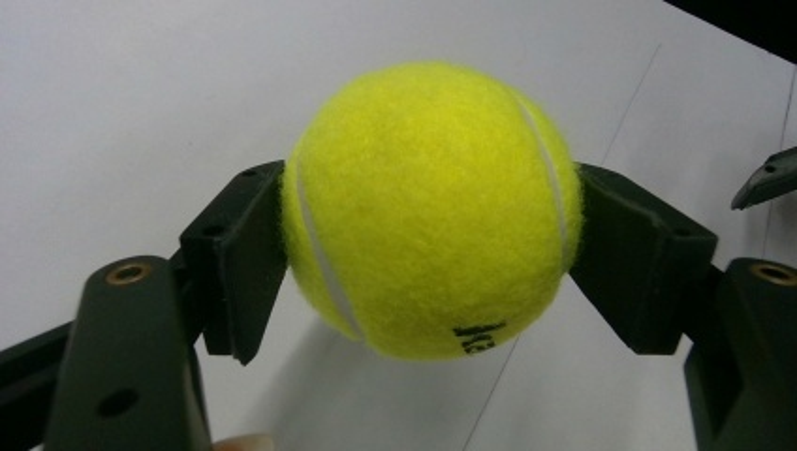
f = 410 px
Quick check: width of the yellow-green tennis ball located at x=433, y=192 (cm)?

The yellow-green tennis ball located at x=433, y=192 is roughly 6.6 centimeters across.

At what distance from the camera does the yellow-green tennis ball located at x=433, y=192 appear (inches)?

The yellow-green tennis ball located at x=433, y=192 lies at roughly 2.9 inches from the camera.

